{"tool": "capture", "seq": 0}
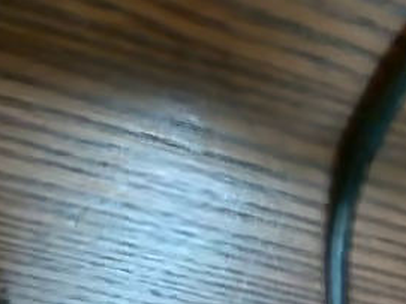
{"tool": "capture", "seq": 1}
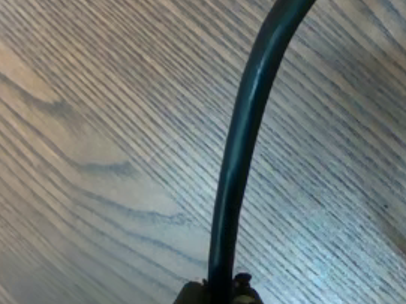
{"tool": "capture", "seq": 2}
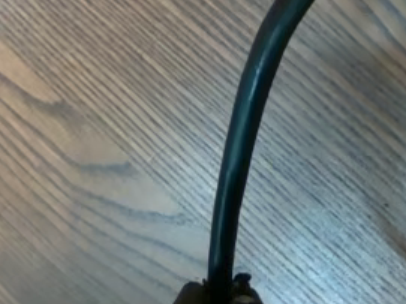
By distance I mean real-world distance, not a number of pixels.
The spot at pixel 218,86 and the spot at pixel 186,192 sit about 4.6cm from each other.
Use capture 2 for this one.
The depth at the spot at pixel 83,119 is 20.5cm.
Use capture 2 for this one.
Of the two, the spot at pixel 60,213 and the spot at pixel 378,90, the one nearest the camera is the spot at pixel 378,90.
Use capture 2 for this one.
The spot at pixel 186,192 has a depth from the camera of 19.2cm.
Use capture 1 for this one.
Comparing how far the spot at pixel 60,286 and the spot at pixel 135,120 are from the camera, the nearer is the spot at pixel 135,120.
